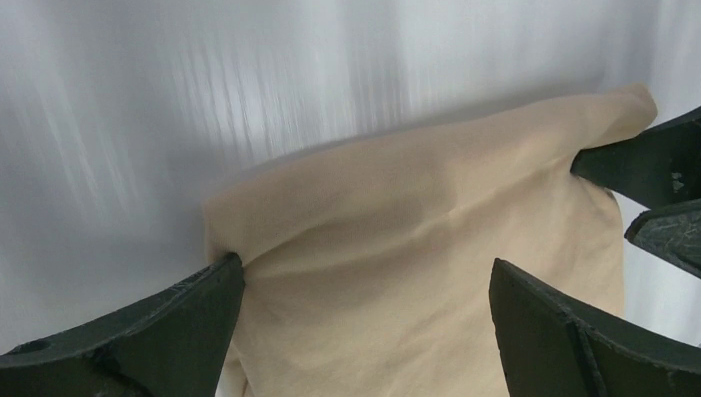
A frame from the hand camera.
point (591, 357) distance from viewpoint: 7.9 cm
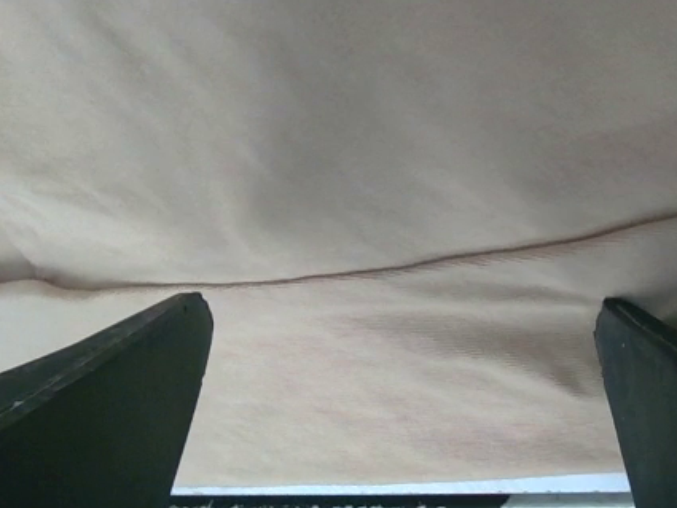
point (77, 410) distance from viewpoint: 10.1 cm
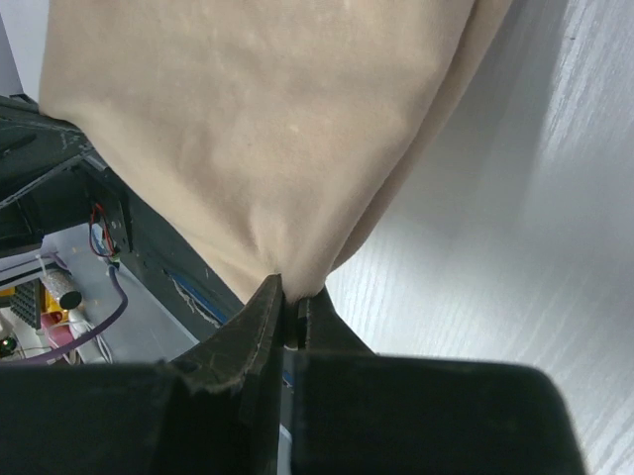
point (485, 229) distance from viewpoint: 15.3 cm
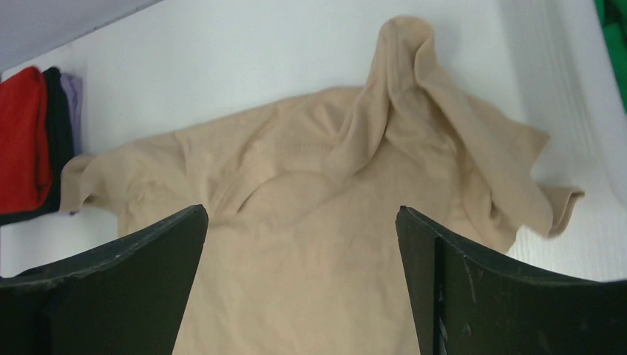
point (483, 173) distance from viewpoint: 27.3 cm
